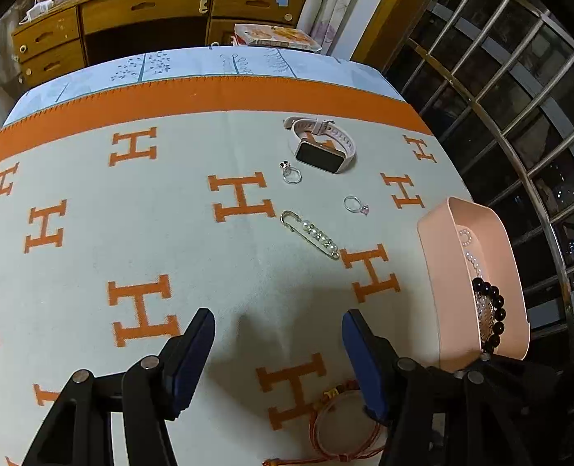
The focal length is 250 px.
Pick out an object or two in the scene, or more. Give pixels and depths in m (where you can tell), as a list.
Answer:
- metal window grille (522, 87)
- wooden dresser (145, 9)
- cream blanket (84, 259): 0.138 m

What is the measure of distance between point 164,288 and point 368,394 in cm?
13.6

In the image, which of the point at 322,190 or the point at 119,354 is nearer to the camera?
the point at 119,354

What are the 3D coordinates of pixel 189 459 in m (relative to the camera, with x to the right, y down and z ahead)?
(-0.060, 0.143, 0.102)

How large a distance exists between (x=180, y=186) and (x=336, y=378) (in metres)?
0.186

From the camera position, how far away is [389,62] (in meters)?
0.699

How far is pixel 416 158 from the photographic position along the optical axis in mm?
294

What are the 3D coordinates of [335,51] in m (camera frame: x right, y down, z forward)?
(0.212, -0.766, 0.845)

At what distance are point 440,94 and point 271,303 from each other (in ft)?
2.512

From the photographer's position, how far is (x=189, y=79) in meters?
0.250

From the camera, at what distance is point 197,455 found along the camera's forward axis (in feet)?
0.344

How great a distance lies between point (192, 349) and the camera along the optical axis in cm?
8.3

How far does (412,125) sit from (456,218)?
17.5 centimetres

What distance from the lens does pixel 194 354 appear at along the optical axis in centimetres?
8.4

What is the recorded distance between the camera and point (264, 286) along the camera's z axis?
16.8 cm

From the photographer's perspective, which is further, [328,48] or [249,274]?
[328,48]

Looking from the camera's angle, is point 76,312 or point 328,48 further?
point 328,48

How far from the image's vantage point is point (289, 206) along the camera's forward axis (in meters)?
0.202
